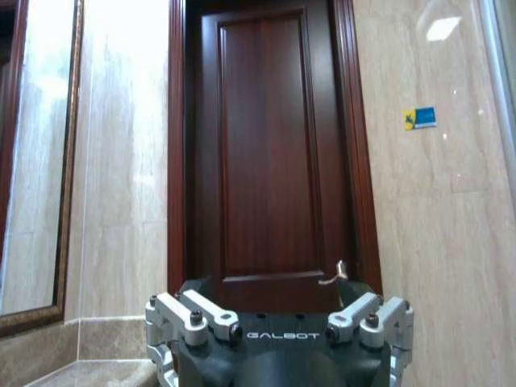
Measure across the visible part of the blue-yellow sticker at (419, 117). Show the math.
Real size ≈ 11.9 cm
Edges: (404, 120), (434, 116)
Size in pixels = √((434 - 404)² + (120 - 116)²) = 30 px
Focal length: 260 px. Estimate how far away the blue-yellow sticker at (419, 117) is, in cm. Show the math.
Distance from the camera = focal length × real size / size in pixels = 260 × 11.9 / 30 = 103.1 cm
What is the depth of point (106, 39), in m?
1.258
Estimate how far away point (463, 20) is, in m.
1.086
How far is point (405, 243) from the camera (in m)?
0.988
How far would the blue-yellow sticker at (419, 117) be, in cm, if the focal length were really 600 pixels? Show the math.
Distance from the camera = focal length × real size / size in pixels = 600 × 11.9 / 30 = 238.0 cm
